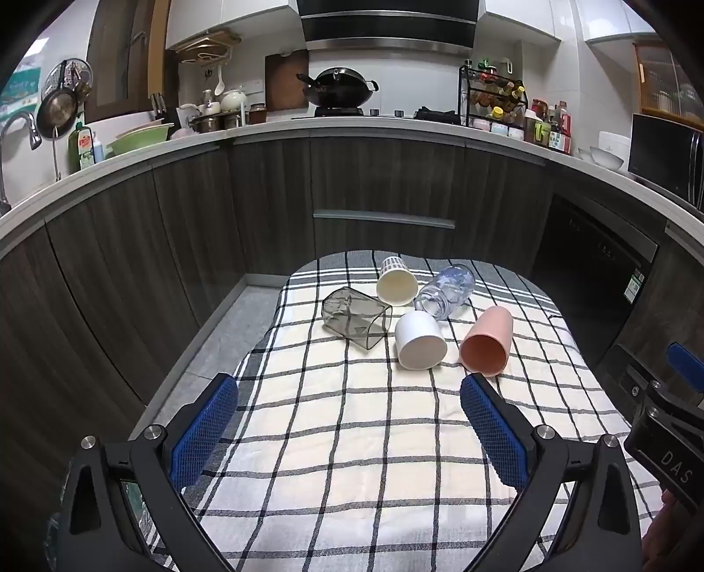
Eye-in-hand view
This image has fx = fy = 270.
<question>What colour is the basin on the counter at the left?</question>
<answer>The basin is light green.</answer>
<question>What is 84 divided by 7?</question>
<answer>84 divided by 7 is 12.</answer>
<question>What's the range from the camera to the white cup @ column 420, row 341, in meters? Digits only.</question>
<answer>0.334</answer>
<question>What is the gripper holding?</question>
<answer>Nothing</answer>
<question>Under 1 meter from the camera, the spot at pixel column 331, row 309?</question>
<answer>Yes.</answer>
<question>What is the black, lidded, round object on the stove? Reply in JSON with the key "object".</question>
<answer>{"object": "wok"}</answer>
